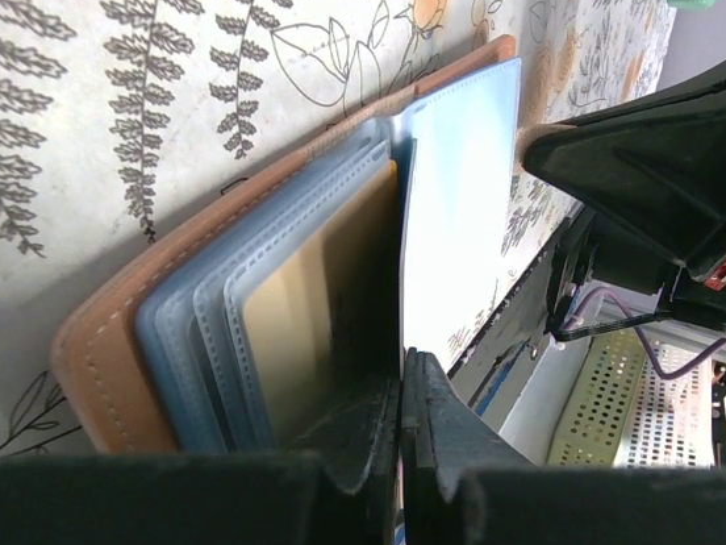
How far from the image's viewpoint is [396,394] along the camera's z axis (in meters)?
0.107

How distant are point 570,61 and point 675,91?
0.077 meters

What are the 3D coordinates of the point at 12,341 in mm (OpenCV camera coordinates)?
(-46, 9, 78)

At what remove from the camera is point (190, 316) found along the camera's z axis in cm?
8.4

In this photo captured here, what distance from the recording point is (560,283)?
15.33 inches

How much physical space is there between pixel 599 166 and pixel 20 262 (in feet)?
0.663

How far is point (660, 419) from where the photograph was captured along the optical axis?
2.419 feet

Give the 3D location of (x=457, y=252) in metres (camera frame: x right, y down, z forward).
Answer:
(0.031, -0.007, 0.186)

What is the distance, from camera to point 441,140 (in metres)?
0.150

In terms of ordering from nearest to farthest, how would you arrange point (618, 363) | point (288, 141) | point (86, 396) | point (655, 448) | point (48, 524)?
point (48, 524)
point (86, 396)
point (288, 141)
point (655, 448)
point (618, 363)

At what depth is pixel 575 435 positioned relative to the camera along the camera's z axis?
2.436 ft

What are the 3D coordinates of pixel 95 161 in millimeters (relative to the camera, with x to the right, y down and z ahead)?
(-36, -15, 80)

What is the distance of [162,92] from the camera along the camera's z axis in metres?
0.086

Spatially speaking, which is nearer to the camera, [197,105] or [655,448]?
[197,105]

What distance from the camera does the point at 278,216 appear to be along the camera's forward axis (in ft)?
0.324

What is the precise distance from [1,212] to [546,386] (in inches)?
20.86

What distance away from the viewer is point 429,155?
0.148 m

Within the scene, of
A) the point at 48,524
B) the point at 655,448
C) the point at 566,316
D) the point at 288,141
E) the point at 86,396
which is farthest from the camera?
the point at 655,448

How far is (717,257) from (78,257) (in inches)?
8.44

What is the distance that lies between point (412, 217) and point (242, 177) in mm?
56

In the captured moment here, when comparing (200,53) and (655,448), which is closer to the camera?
(200,53)

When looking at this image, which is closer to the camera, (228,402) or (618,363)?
(228,402)

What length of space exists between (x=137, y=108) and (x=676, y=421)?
0.822 m
